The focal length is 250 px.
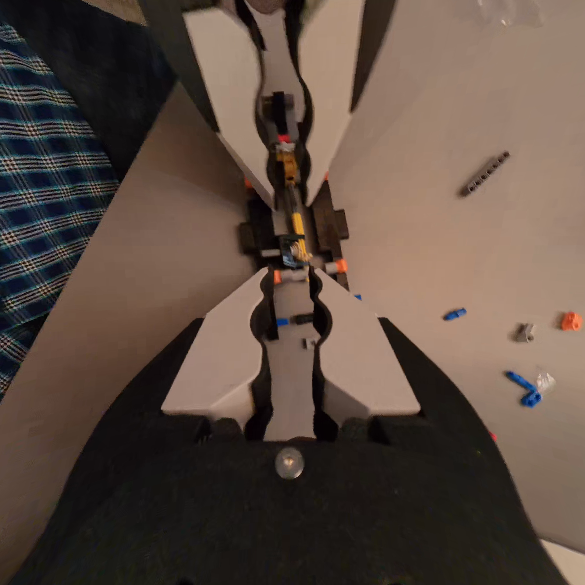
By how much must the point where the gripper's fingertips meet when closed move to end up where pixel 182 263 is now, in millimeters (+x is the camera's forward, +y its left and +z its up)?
(24, 79, 6)

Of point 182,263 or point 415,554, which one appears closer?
point 415,554

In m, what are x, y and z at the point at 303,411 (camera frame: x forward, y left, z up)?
(0.176, -0.008, -0.086)

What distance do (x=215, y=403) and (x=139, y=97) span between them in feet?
0.813

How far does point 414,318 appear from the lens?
0.195 metres

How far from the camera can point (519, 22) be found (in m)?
0.239

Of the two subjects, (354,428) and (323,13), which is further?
(323,13)

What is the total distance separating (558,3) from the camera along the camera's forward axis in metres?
0.248

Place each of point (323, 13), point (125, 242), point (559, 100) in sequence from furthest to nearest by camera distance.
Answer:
point (559, 100) > point (125, 242) > point (323, 13)

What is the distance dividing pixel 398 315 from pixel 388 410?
0.144 meters

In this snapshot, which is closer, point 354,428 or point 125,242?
point 354,428

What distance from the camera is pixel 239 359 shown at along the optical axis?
0.076 meters

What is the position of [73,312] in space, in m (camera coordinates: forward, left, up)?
(0.163, 0.145, -0.013)

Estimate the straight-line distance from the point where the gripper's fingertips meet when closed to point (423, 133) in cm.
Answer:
17.9

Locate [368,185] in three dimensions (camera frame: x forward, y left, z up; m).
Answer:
(0.202, -0.063, 0.088)

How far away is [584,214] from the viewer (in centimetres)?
22.6

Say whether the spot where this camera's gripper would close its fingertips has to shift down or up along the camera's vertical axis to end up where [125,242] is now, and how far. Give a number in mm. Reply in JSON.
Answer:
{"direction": "up", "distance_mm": 21}

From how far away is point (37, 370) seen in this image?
15.6 cm

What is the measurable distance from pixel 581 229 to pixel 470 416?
0.286 meters

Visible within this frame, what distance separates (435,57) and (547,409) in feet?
1.051

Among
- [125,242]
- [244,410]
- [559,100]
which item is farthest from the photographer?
[559,100]

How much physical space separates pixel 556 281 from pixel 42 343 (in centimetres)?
40.0

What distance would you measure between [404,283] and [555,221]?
0.160 meters

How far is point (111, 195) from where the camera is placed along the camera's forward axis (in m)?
0.202

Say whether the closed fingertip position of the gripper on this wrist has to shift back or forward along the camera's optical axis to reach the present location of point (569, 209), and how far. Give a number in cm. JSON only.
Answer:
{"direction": "forward", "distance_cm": 7.2}

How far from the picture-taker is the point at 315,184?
15.7 cm

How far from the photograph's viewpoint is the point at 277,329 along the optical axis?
17.7 centimetres
